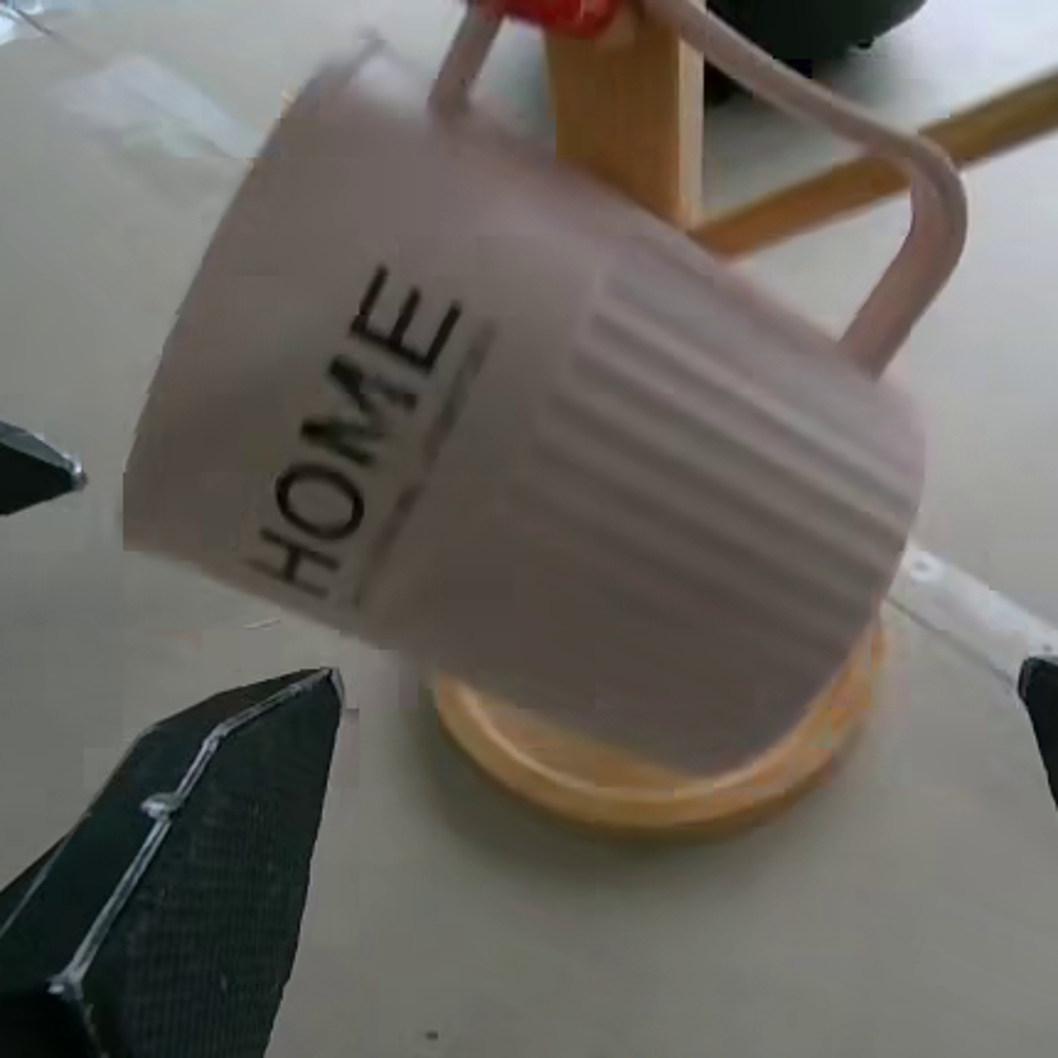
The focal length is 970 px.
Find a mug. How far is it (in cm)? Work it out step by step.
Pixel: (522, 481)
Endpoints: (234, 203), (922, 485)
Span in pixels = √((922 − 234)² + (485 − 203)²) = 744 px
Physical span ≈ 10.4 cm
Depth = focal length × physical span / span in pixels = 970 × 10.4 / 744 = 13.6 cm
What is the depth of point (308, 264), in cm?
11.8
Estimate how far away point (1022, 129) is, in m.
0.139
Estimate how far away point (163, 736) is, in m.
0.077
